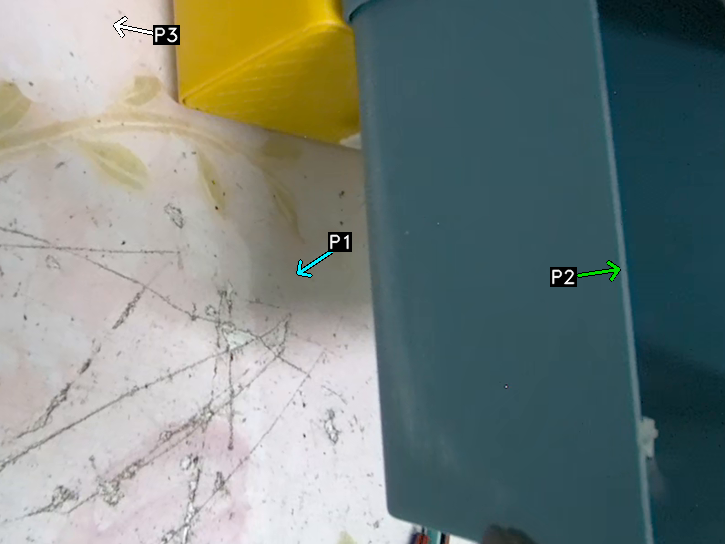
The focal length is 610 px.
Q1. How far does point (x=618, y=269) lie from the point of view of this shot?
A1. 14 centimetres

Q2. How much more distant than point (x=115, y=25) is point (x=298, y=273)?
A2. 7 centimetres

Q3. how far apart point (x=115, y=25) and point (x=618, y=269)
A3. 17 centimetres

